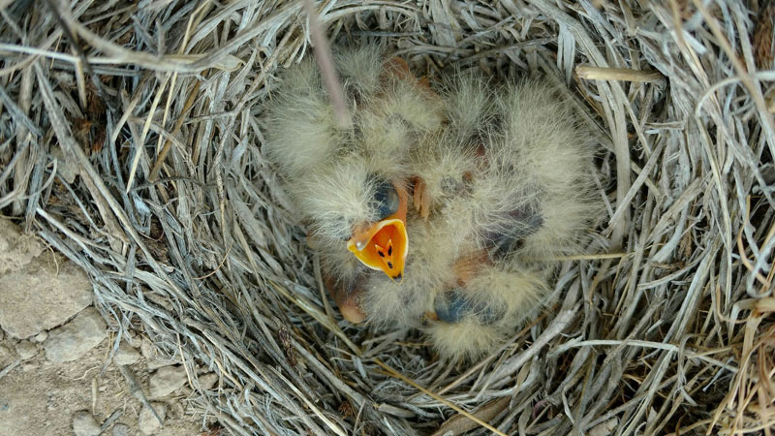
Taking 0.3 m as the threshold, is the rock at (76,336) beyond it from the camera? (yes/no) No.
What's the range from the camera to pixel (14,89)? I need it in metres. 0.134 m.
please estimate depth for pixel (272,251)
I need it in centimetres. 17.8 cm.
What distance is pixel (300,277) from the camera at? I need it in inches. 7.1 in.
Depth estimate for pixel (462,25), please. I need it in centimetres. 17.0 cm.
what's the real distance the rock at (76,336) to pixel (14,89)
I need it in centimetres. 4.8 cm.
